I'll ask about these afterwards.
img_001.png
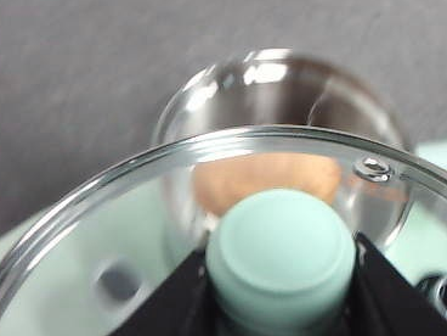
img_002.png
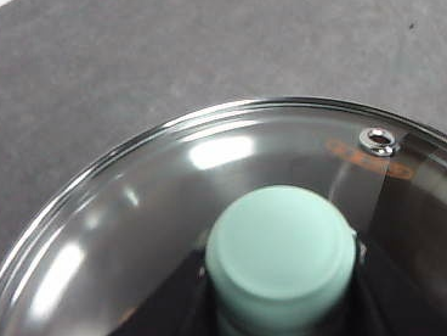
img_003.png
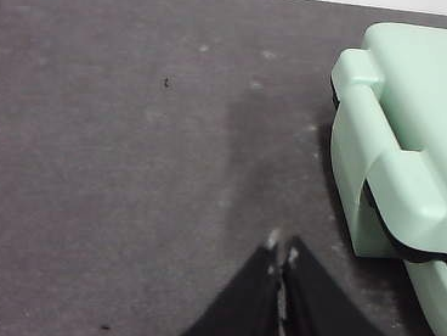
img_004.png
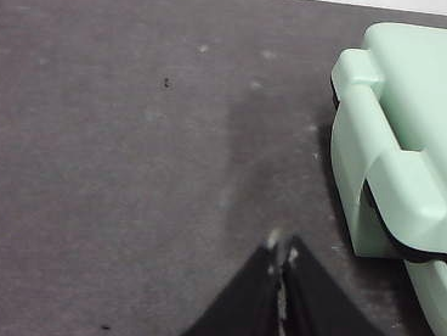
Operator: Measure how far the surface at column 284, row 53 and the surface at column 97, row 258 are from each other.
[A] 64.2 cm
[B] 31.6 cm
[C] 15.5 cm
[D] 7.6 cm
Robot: B
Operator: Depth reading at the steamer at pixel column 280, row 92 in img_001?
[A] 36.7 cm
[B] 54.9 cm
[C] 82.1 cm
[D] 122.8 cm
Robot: A
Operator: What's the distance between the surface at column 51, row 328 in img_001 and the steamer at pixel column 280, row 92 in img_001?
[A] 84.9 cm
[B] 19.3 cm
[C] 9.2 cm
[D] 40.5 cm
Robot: B
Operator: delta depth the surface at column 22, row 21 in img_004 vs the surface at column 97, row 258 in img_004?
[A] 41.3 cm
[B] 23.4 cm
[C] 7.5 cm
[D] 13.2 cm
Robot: B
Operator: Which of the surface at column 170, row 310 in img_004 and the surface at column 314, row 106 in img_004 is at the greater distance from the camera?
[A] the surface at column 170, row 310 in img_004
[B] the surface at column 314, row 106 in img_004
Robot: B
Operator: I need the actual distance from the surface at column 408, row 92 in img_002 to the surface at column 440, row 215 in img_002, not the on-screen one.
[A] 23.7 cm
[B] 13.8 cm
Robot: A
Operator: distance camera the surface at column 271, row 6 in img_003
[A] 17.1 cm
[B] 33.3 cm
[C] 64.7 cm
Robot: C
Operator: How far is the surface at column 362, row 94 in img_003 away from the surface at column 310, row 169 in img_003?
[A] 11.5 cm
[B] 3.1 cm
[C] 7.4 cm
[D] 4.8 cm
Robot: C
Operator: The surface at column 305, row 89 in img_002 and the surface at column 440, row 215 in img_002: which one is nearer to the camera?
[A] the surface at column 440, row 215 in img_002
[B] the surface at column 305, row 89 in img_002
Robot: A
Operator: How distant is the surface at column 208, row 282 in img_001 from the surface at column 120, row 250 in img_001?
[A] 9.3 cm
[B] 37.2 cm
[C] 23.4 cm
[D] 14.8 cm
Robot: A
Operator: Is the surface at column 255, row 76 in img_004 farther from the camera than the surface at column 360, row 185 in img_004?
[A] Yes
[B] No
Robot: A
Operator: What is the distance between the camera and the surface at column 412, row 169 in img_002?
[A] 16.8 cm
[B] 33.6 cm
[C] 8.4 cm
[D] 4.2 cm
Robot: A
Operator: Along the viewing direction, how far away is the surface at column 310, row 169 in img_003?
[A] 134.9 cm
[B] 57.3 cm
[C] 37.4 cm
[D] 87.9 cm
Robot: C
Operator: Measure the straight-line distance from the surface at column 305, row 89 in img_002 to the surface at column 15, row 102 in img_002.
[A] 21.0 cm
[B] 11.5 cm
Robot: A
